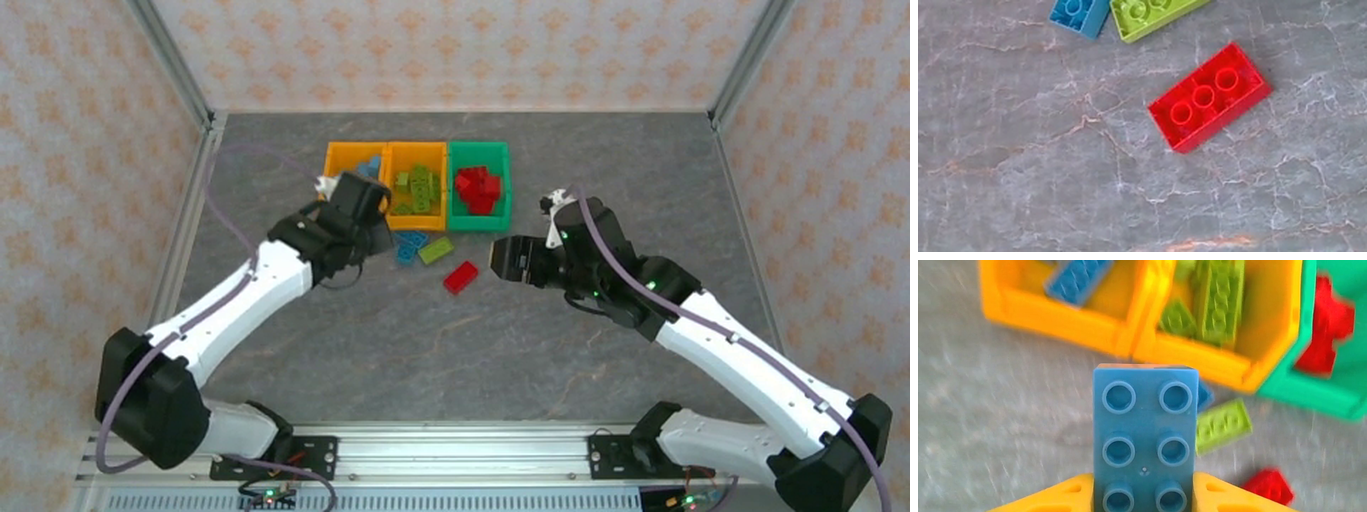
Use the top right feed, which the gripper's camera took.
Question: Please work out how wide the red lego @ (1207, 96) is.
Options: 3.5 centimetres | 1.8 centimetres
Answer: 3.5 centimetres

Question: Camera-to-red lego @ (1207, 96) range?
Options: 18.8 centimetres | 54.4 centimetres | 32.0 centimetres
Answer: 32.0 centimetres

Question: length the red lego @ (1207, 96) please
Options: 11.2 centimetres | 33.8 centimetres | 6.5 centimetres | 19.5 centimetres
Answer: 6.5 centimetres

